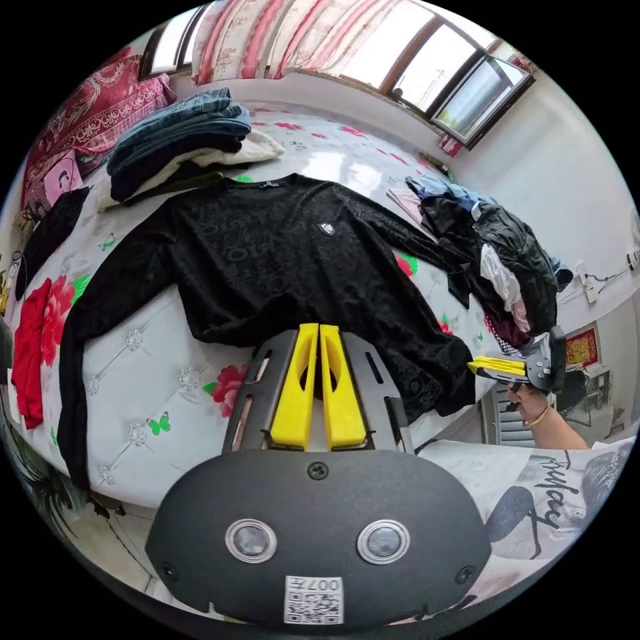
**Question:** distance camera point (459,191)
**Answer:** 64.2 centimeters

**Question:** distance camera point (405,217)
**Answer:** 56.2 centimeters

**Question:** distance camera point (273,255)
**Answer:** 32.7 centimeters

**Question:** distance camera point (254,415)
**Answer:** 6.6 centimeters

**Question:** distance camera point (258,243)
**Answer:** 32.8 centimeters

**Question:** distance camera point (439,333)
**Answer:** 37.5 centimeters

